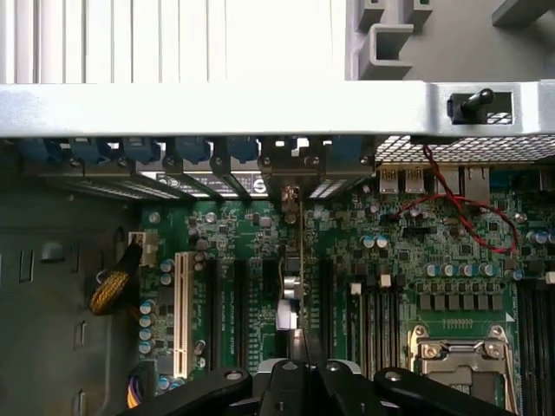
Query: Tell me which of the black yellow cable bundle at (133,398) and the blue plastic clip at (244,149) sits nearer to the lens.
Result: the blue plastic clip
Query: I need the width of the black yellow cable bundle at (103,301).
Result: 0.014 m
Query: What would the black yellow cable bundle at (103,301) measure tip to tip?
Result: 0.046 m
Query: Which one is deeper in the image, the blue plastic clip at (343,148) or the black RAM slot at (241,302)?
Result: the black RAM slot
